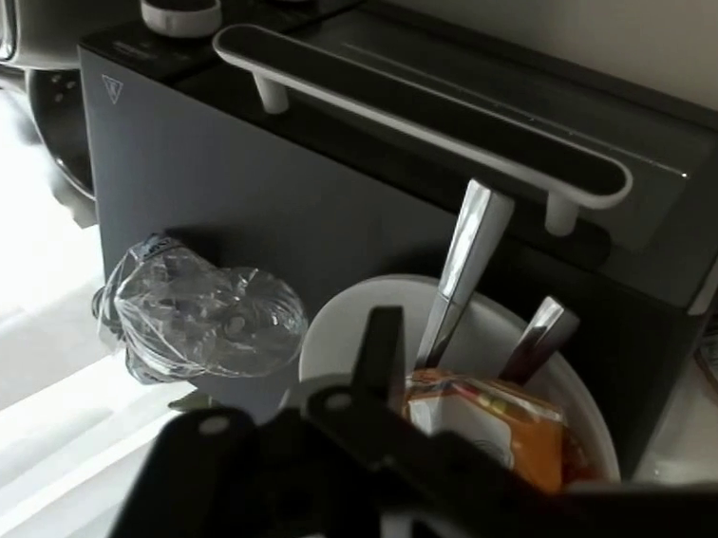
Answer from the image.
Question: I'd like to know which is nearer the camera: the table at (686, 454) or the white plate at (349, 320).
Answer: The white plate.

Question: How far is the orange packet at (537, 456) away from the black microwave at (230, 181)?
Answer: About 21.2 cm.

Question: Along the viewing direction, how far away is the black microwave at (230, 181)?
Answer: About 37.3 cm.

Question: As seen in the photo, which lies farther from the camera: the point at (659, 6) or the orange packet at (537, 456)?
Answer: The point at (659, 6).

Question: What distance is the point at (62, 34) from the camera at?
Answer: About 50.3 cm.

